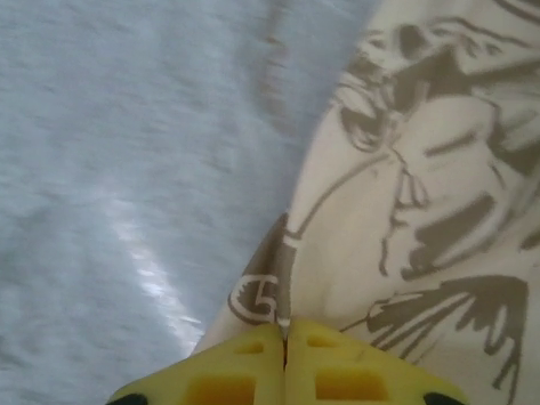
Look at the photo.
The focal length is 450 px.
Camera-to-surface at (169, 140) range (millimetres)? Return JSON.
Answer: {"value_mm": 104}
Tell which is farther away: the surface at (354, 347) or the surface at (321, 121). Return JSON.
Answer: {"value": "surface at (321, 121)"}
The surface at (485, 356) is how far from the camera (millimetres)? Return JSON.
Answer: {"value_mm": 88}
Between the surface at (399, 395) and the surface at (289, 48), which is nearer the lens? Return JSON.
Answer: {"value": "surface at (399, 395)"}
